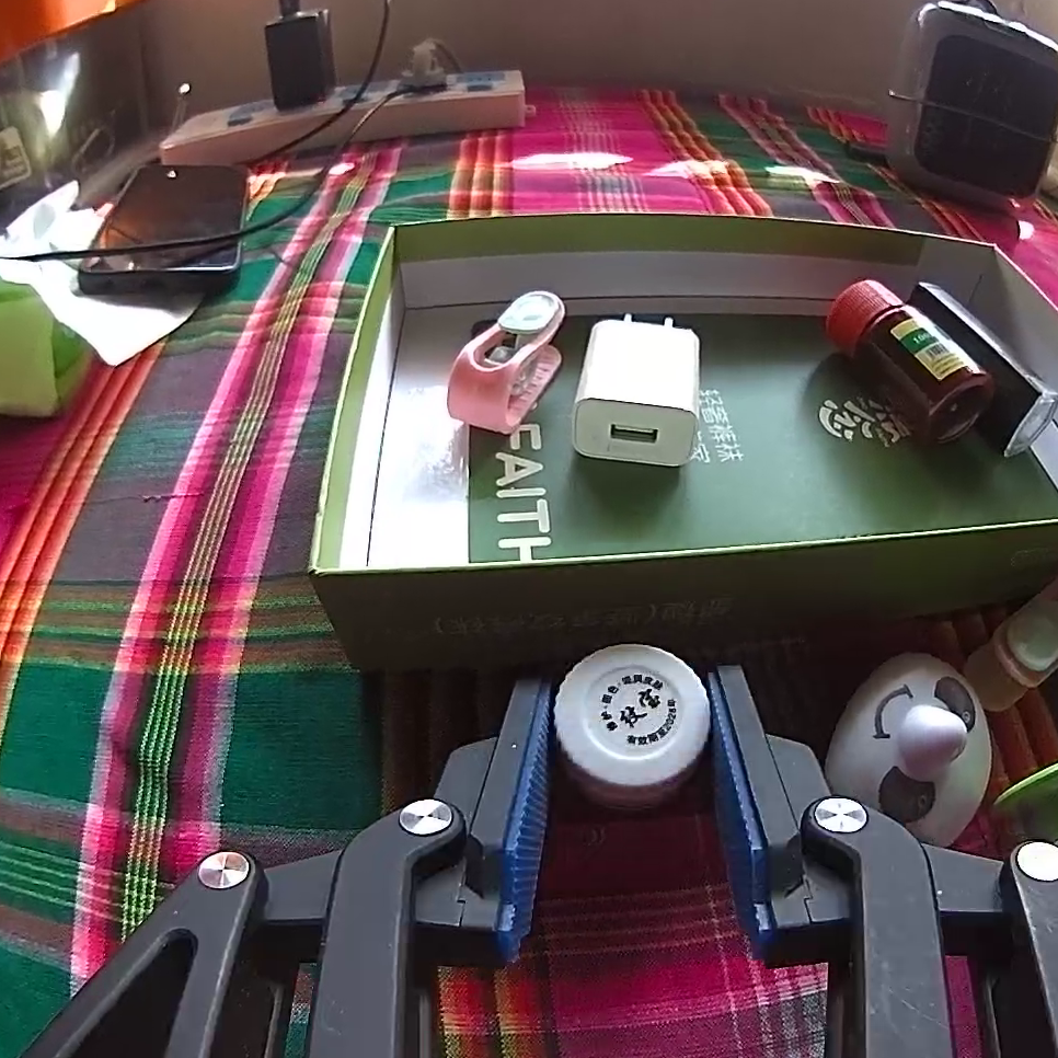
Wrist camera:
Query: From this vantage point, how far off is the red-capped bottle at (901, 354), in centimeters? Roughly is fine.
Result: About 19 cm
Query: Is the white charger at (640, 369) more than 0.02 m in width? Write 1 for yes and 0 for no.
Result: 1
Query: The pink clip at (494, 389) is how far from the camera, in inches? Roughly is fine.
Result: About 7 in
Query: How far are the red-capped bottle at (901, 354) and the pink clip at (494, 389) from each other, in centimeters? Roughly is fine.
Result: About 12 cm
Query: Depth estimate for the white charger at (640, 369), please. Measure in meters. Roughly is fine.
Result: About 0.18 m
